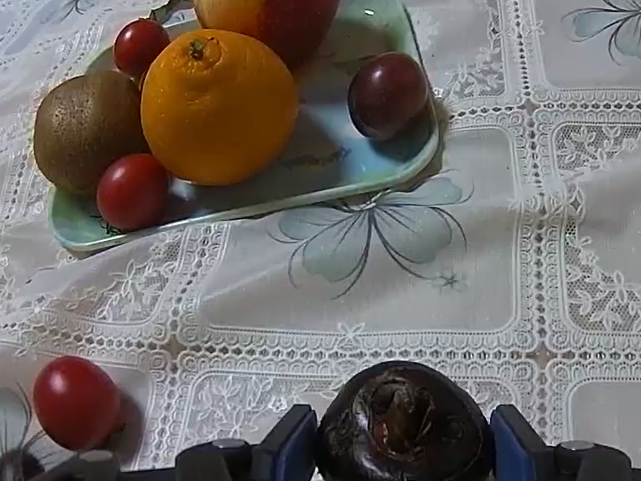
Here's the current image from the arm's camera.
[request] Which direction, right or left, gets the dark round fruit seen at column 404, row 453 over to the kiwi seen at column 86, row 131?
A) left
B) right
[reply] A
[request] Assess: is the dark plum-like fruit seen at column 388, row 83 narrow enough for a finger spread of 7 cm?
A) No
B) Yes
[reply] B
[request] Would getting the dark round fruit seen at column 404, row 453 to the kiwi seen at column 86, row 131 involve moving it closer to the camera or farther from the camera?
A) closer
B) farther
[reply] B
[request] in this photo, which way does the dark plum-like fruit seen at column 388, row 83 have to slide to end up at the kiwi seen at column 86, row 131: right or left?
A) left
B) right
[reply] A
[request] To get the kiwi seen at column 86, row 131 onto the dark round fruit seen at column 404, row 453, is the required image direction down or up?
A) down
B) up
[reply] A
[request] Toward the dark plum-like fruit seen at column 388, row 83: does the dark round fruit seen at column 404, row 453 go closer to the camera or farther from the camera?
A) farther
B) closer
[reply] A
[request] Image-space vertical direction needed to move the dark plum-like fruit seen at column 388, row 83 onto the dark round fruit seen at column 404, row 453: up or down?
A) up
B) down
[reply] B
